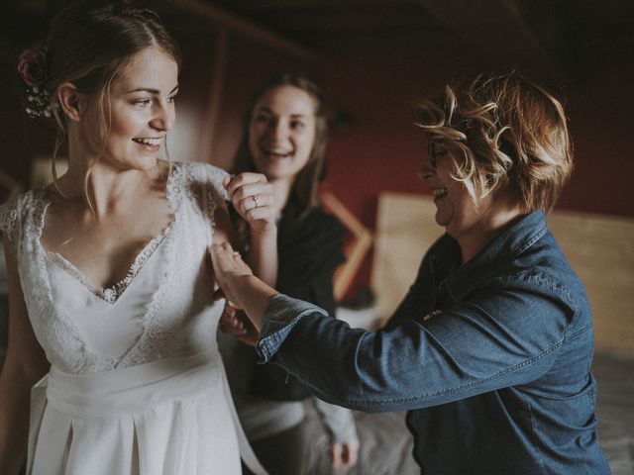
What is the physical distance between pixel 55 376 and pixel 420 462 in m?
0.75

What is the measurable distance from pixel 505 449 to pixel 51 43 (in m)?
1.10

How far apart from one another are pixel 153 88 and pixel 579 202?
4398 mm

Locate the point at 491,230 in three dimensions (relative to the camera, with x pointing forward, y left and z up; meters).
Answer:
(1.14, -0.34, 0.01)

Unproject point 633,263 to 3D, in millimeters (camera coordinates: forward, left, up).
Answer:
(4383, -2347, -195)

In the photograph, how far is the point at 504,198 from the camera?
1122 millimetres

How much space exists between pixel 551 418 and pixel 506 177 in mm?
437

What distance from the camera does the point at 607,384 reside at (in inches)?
112

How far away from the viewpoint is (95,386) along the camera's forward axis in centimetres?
105

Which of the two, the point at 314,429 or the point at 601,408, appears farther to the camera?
the point at 601,408

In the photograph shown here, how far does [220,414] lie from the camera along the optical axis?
1.16 metres

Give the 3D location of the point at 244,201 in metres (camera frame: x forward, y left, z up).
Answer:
(1.12, 0.14, 0.07)

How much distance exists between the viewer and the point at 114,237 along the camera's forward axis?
43.6 inches

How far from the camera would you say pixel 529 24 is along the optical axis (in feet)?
8.96

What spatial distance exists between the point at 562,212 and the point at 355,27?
93.7 inches

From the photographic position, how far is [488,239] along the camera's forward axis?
114 centimetres

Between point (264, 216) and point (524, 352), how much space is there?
0.53 m

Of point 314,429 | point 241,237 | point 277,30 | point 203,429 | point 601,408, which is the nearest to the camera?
point 203,429

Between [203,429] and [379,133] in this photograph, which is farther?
[379,133]

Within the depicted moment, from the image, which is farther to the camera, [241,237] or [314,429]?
[314,429]

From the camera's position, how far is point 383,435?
2027 mm

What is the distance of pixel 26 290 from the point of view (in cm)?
107

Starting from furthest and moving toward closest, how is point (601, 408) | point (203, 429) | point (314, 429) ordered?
1. point (601, 408)
2. point (314, 429)
3. point (203, 429)
